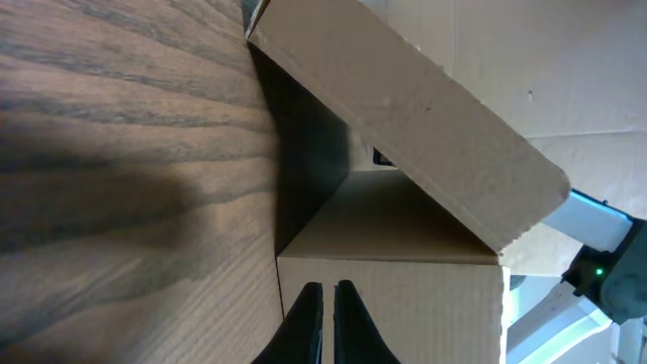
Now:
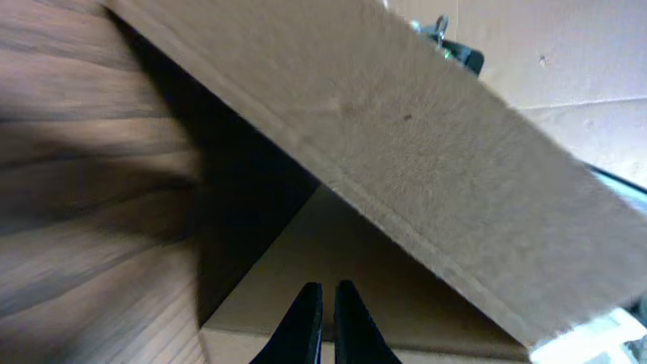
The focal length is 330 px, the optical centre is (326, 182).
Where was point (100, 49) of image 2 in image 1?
[243, 65]
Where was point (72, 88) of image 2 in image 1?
[233, 87]
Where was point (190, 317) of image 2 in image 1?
[271, 248]
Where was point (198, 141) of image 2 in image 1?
[279, 130]
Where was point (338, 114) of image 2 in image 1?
[388, 108]
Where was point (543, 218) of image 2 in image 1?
[503, 168]
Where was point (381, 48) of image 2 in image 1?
[416, 72]
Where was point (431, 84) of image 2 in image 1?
[442, 92]
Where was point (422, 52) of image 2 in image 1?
[437, 74]
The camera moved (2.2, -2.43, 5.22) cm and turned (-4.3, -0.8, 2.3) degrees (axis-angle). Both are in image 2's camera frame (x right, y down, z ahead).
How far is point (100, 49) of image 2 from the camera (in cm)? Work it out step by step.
In image 1: (243, 65)
Lens distortion: small
Without the rotation = (243, 65) rotated by (4.3, 0.8, -2.3) degrees = (240, 40)
Disparity in x = 240 - 100 = 140 px
Pixels from centre = 240 - 326 = -86 px
Depth = (focal length * move right - pixels from centre * move ahead) / disparity = (330 * 2.2 - (-86) * 5.22) / 140 = (726 - (-448.92)) / 140 = 1174.92 / 140 = 8.4 cm
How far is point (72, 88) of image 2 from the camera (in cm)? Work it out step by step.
In image 1: (233, 87)
Lens distortion: small
Without the rotation = (233, 87) rotated by (4.3, 0.8, -2.3) degrees = (231, 64)
Disparity in x = 231 - 72 = 159 px
Pixels from centre = 231 - 326 = -95 px
Depth = (focal length * move right - pixels from centre * move ahead) / disparity = (330 * 2.2 - (-95) * 5.22) / 159 = (726 - (-495.9)) / 159 = 1221.9 / 159 = 7.7 cm
